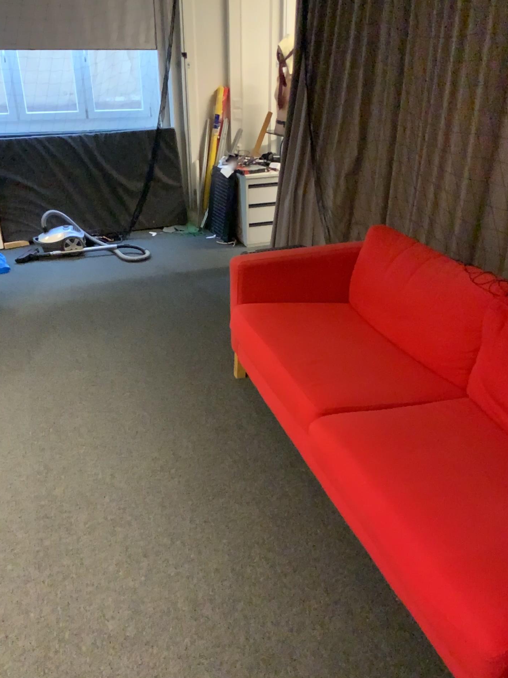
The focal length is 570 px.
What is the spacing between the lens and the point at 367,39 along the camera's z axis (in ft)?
10.1

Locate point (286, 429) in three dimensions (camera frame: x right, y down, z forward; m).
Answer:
(0.12, 0.33, 2.09)

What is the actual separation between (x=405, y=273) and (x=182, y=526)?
1361 millimetres

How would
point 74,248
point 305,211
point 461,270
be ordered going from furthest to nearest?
1. point 74,248
2. point 305,211
3. point 461,270

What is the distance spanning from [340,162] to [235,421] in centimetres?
178

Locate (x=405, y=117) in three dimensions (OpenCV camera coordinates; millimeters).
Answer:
(788, -1155, 2953)

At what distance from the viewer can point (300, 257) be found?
2.68 meters

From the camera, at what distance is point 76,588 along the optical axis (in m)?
1.75

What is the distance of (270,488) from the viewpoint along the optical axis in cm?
216

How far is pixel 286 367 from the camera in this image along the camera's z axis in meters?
2.13

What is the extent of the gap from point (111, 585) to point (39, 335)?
77.8 inches

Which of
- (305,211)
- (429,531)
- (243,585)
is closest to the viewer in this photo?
(429,531)

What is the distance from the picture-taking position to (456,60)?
2.53 metres

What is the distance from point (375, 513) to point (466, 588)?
30 centimetres

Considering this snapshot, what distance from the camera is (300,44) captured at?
12.1 ft

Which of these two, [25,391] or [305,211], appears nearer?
[25,391]

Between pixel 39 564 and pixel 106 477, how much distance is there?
0.44m

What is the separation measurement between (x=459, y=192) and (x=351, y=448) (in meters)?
1.55

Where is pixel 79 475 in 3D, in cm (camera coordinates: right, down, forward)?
(-68, 53, 222)

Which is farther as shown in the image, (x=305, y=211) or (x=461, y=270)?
(x=305, y=211)

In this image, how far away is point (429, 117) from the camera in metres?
2.77

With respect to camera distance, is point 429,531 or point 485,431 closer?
point 429,531

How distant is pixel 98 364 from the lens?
3.03 m
